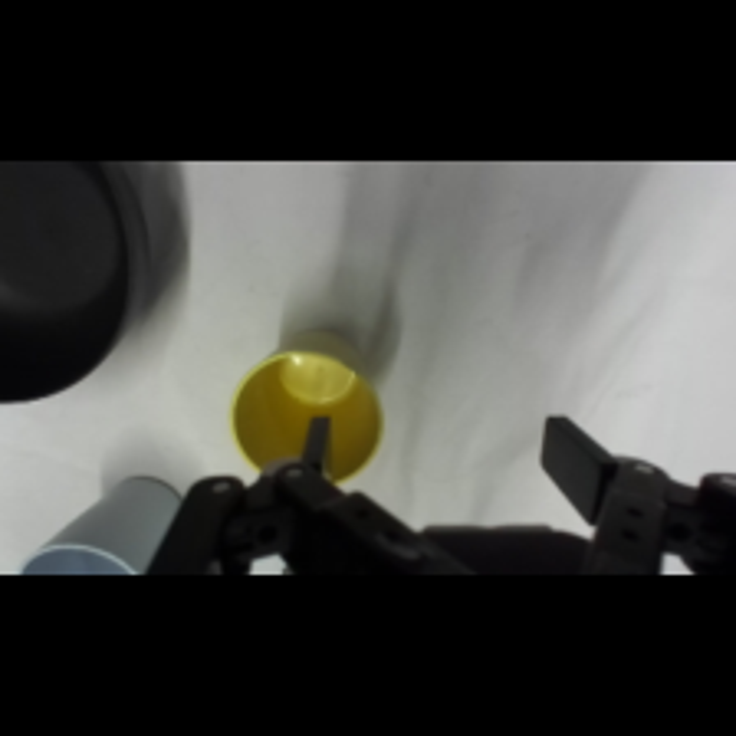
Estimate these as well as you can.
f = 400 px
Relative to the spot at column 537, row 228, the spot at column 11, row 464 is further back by 5 cm.
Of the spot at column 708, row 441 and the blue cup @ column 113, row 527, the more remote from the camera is the spot at column 708, row 441.
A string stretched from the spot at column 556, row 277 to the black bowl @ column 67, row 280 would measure 31 cm.
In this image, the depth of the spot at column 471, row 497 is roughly 31 cm.
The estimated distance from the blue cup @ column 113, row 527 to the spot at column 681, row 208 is 40 cm.
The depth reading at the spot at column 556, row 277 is 26 cm.
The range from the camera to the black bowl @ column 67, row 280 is 25 cm.
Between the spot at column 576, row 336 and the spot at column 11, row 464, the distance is 42 cm.
